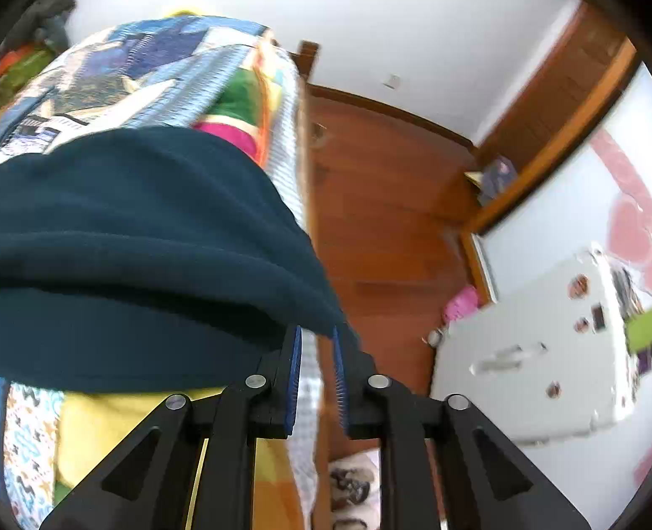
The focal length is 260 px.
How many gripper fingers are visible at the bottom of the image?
Two

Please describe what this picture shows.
The picture shows a black gripper above a bed with a patchwork cover and a large dark cloth, beside a reddish-brown wooden floor and a white piece of furniture with a handle.

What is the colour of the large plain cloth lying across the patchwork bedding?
Dark navy blue

Depth ordering question: the wooden floor seen at <386, 201> in front of the spot at <204, 424> relative to the camera? (Y/N)
N

